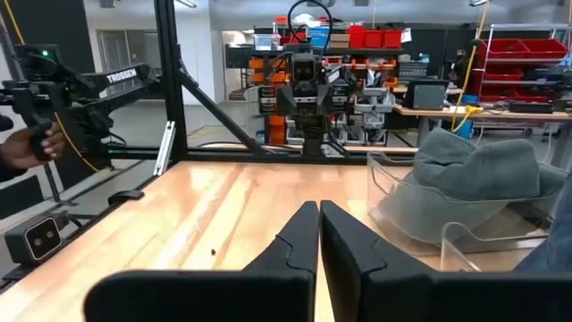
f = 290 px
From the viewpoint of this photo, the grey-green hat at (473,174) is 383 mm away.
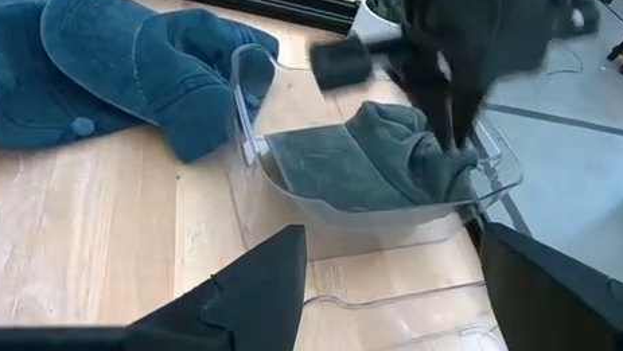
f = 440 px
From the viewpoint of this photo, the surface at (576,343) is 64 mm away.
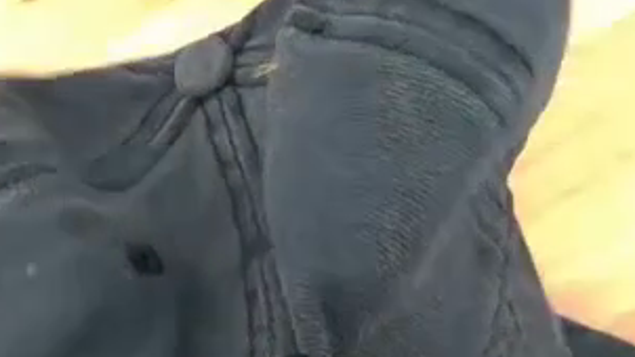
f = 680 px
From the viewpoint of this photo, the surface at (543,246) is 264 mm away.
